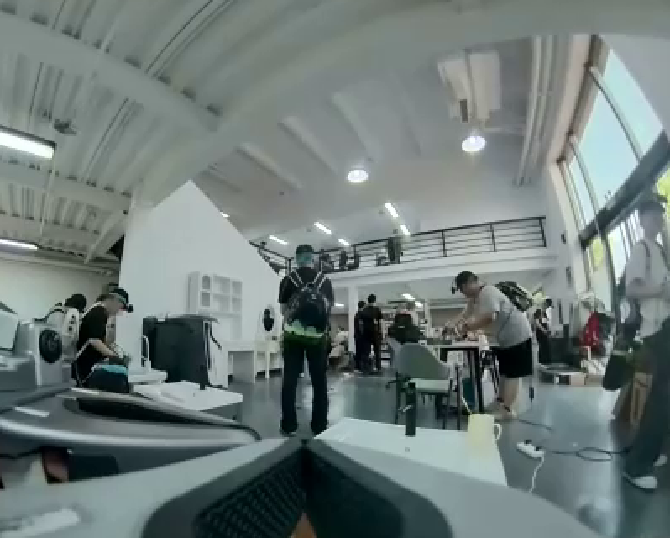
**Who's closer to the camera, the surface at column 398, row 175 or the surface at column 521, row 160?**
It's the surface at column 521, row 160.

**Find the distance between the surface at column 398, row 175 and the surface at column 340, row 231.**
I'd say 247cm.

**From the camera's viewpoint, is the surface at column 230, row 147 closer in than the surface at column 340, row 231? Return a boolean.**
True

